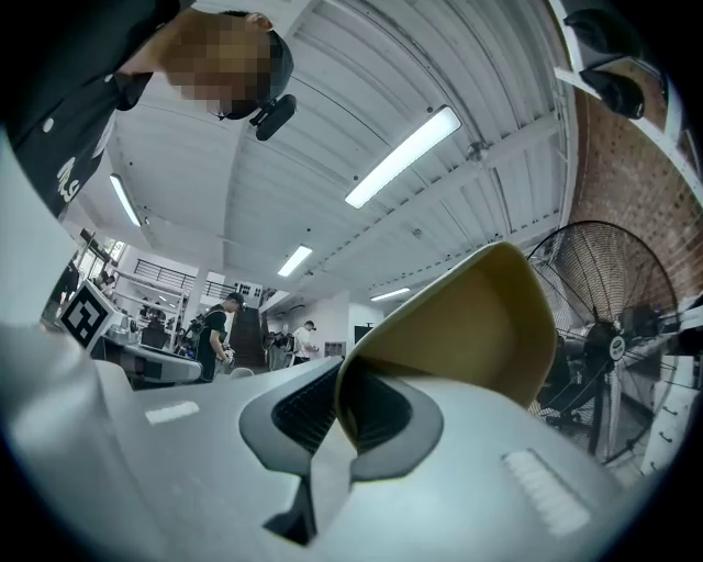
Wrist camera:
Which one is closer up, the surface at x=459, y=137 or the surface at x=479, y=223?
The surface at x=459, y=137.

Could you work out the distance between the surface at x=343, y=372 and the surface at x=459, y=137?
~2.1 m.

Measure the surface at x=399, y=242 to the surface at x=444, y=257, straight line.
~1.2 m.

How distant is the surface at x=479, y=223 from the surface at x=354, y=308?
~3.5 m.

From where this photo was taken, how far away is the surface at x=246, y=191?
~1.8 m.

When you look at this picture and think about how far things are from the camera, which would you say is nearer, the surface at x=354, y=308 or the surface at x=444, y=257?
The surface at x=444, y=257.

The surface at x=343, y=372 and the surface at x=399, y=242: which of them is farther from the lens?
The surface at x=399, y=242.

